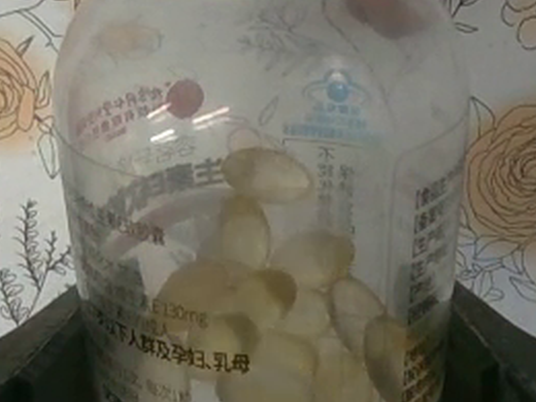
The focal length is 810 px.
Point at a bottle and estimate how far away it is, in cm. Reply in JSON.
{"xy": [262, 77], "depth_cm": 8.1}
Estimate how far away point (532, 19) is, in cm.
19.7
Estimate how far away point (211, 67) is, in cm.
8.1
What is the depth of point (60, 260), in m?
0.218
